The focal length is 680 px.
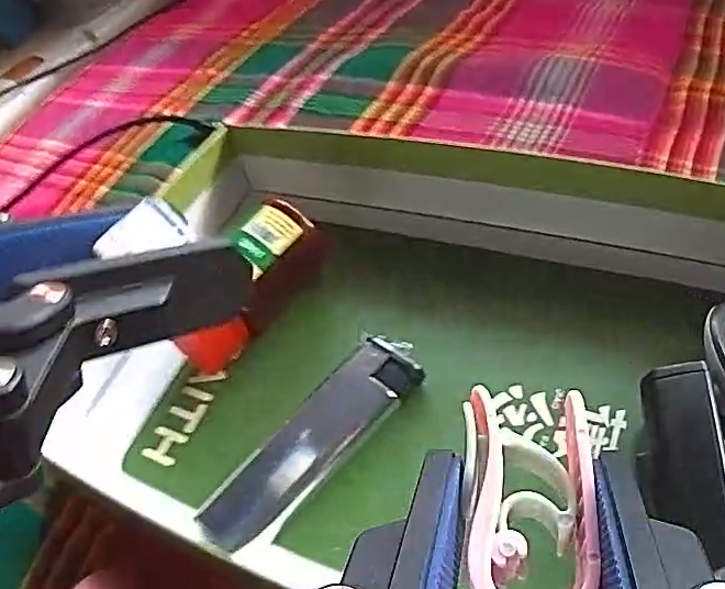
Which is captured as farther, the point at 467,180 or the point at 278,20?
the point at 278,20

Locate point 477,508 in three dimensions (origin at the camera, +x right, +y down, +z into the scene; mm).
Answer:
(19, 37, 112)

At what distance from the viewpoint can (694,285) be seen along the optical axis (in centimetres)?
20.2

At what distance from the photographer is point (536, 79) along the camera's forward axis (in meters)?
0.295

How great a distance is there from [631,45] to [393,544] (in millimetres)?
297

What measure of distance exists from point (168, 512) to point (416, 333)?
0.316 ft

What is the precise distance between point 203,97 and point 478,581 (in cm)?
32.3

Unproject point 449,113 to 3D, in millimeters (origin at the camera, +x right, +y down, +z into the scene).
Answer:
(37, -80, 292)

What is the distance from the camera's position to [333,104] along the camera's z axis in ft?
1.045

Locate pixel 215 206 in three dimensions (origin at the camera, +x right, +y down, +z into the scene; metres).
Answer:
(-0.060, -0.035, 0.269)

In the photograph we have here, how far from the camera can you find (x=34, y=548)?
0.199 metres

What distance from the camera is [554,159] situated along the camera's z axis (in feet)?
0.662

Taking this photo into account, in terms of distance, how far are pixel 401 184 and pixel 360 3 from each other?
21.7 centimetres

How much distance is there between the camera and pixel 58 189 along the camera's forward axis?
13.37 inches

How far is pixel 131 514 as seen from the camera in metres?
0.166

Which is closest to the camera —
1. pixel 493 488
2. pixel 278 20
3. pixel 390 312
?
pixel 493 488

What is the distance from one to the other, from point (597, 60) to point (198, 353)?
225 mm

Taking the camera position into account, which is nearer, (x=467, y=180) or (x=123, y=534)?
(x=123, y=534)

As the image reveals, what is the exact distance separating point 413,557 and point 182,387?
0.500 ft

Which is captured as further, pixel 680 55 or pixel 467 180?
pixel 680 55

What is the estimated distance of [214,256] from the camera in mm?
138

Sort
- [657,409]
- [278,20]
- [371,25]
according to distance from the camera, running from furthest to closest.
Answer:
[278,20] > [371,25] > [657,409]

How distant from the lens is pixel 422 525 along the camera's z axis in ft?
0.308
